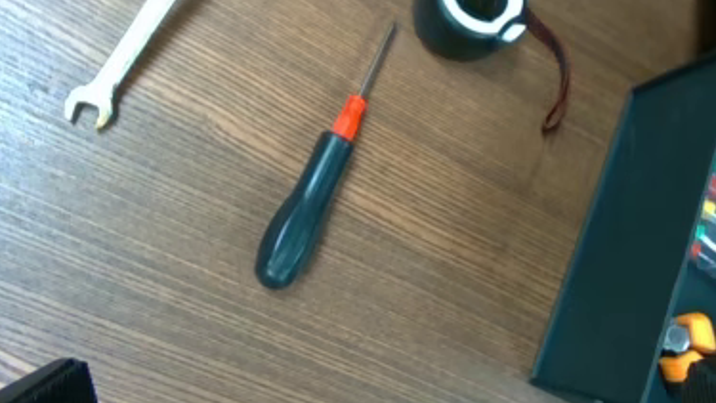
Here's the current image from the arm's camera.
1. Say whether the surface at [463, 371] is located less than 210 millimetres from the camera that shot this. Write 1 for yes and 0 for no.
0
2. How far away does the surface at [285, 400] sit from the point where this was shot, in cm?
28.8 centimetres.
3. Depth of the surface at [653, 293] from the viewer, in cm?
26.2 centimetres.
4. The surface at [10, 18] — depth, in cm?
27.9 centimetres.
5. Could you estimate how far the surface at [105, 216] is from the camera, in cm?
27.9 centimetres.
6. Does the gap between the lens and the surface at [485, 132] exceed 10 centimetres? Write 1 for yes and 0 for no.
1
